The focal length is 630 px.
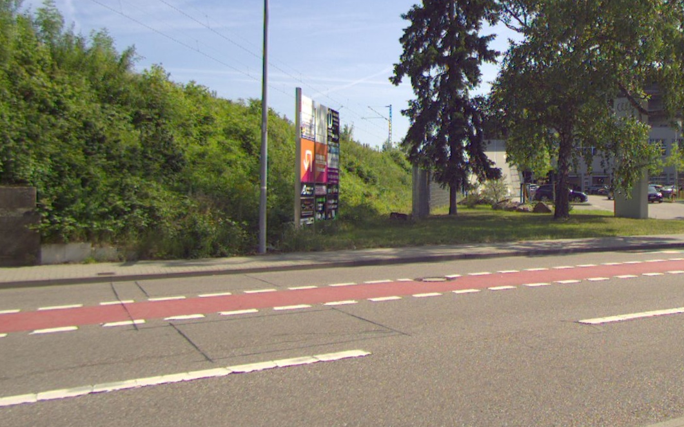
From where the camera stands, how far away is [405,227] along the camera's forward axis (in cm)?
2056

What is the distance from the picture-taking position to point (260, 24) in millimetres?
15908

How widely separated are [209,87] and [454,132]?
40.5 ft

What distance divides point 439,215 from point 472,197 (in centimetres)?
988

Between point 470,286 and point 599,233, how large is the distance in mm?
11655

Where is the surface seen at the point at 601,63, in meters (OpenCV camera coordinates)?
(9.41, -5.23, 21.75)

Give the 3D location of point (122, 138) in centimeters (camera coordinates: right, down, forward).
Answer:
(-640, -220, 2001)

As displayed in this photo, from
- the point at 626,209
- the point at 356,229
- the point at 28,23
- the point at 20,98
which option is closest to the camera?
the point at 20,98

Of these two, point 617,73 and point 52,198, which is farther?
point 617,73

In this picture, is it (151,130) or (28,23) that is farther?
(28,23)

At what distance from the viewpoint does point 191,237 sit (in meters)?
15.6

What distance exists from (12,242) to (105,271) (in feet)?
8.46

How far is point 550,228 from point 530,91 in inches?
264

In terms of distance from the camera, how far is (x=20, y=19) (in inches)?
834

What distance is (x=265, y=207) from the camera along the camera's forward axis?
1897cm

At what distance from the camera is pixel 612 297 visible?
8654 millimetres

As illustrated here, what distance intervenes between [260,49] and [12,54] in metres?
8.21

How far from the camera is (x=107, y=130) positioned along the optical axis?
19154 millimetres

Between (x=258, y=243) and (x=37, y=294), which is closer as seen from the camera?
(x=37, y=294)

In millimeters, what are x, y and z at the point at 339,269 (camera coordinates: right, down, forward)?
(-14, 1070, 12976)

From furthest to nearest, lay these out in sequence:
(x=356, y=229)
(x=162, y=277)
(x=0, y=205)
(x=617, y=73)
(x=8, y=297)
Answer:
(x=617, y=73), (x=356, y=229), (x=0, y=205), (x=162, y=277), (x=8, y=297)

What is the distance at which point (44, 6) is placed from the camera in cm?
2240

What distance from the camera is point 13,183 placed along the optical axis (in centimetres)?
1448
